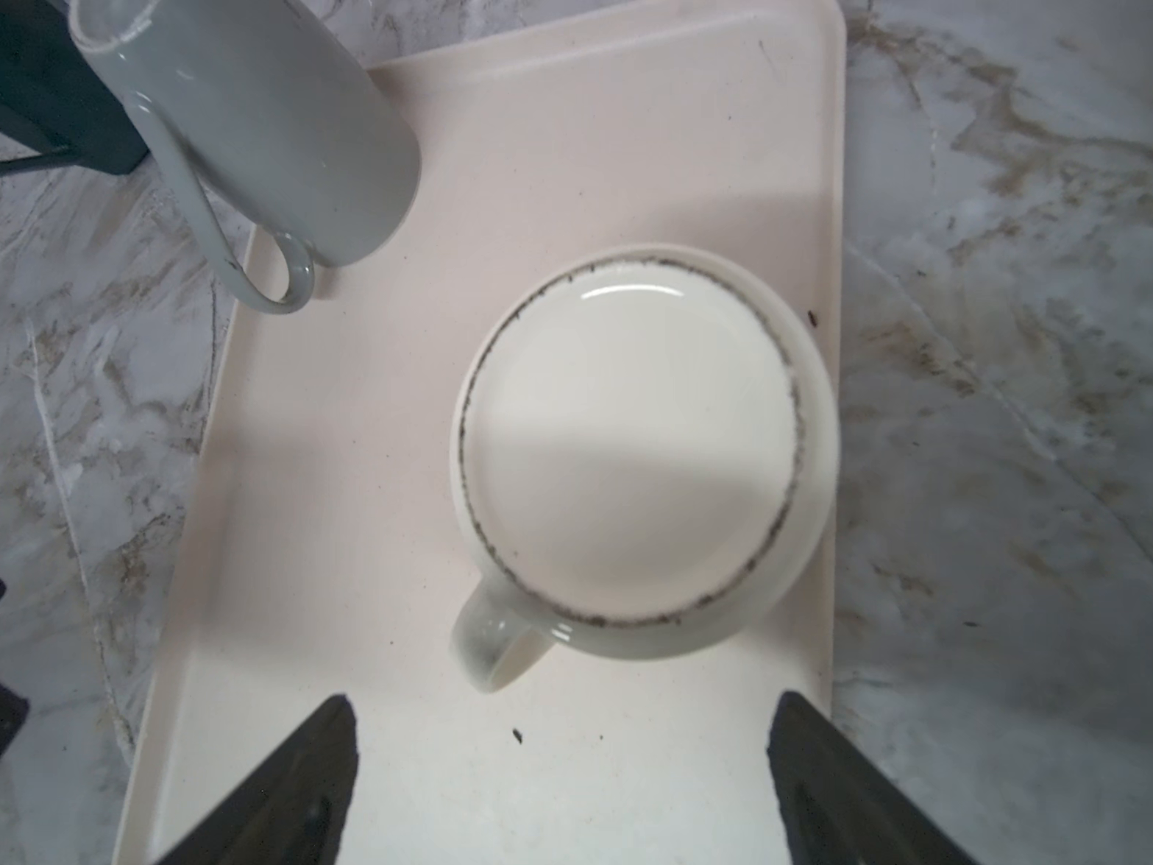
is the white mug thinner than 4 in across yes
